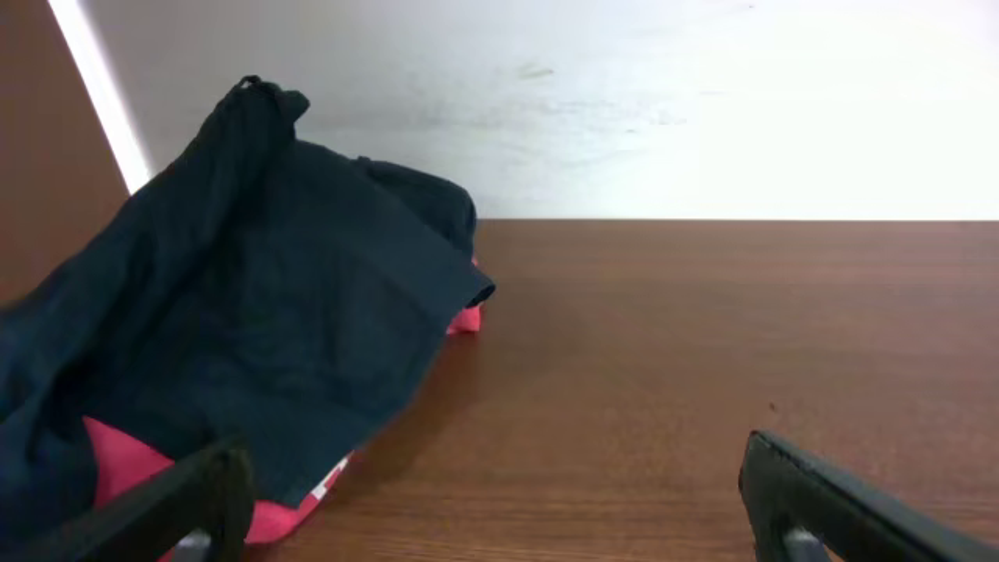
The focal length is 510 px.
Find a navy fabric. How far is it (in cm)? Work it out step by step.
Position in the image: (250, 313)
Edge pixels: (100, 233), (328, 471)
Apparent span = sqrt((328 - 100)**2 + (471 - 233)**2) = 330 px
Actual span ~ 19.1 cm
Depth = focal length * actual span / apparent span = 510 * 19.1 / 330 = 29.5 cm
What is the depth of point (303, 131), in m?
0.609
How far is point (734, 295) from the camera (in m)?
0.457
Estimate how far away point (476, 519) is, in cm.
27.6
